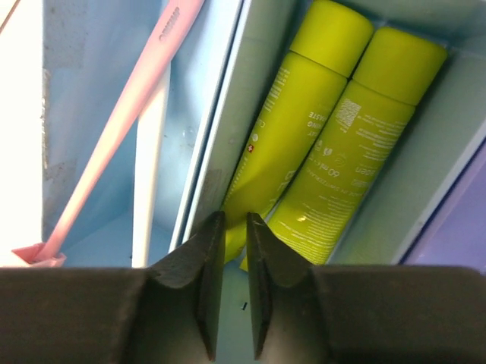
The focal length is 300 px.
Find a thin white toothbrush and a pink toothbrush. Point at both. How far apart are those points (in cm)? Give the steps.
Thin white toothbrush: pixel (150, 119), depth ≈ 14.6 cm
Pink toothbrush: pixel (179, 14), depth ≈ 13.5 cm
Offset in the image plane ≈ 4.9 cm
Depth offset = 14.6 − 13.5 = 1.1 cm
Total distance = √(offset in the image plane² + depth offset²) = √(4.9² + 1.1²) = 5.0 cm
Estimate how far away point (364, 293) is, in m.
0.03
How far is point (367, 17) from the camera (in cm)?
12.1
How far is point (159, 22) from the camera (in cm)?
13.7
